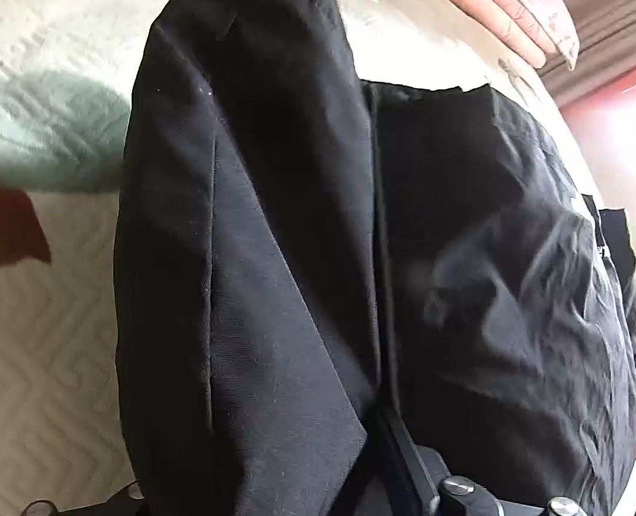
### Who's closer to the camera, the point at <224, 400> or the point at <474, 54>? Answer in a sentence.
The point at <224, 400> is nearer the lens.

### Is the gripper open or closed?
Hard to tell; its fingers are mostly hidden

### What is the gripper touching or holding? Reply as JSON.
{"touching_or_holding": "black fabric"}

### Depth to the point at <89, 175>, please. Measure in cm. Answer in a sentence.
It's roughly 12.8 cm from the lens.

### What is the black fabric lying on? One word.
Bed

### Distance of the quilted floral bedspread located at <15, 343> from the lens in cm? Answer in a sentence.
It's roughly 9.0 cm from the lens.

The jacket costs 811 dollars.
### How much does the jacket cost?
The jacket costs 811 dollars.

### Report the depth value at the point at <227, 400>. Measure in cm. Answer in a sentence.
I'd estimate 6.0 cm.

